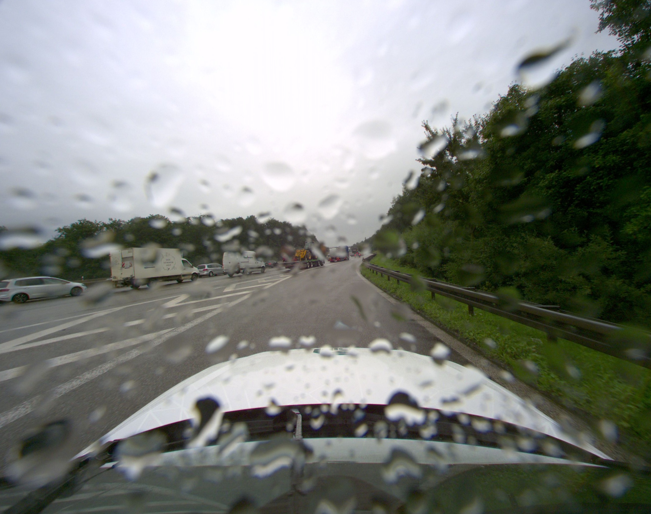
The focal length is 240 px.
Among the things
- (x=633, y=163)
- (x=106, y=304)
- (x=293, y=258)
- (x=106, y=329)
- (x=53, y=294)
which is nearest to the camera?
(x=106, y=329)

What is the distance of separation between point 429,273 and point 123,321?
1840 cm

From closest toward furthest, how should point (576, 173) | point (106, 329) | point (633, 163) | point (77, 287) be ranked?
point (106, 329), point (633, 163), point (576, 173), point (77, 287)

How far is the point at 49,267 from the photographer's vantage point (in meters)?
65.1

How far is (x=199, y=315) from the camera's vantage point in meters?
6.61

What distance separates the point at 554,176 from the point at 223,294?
12396 millimetres

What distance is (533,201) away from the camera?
7.93m

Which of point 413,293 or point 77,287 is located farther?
point 77,287

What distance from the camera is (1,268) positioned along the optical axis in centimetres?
7838

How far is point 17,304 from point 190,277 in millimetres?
10216

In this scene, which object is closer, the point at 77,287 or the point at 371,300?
the point at 371,300

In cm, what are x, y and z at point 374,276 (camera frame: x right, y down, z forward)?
(280, 131, 1549)

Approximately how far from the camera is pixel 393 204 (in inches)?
1906

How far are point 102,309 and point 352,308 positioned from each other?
9027 millimetres

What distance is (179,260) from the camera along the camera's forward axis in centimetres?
2212

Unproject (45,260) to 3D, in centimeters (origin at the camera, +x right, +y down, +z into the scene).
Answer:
(-7675, 136, 6574)

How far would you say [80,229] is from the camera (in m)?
78.7

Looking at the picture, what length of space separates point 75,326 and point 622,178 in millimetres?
15205

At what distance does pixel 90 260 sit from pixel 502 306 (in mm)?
96391

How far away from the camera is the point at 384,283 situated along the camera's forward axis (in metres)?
11.2

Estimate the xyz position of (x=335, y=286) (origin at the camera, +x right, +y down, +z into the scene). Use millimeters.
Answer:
(275, 1548, 12465)

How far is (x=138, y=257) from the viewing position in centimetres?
1835
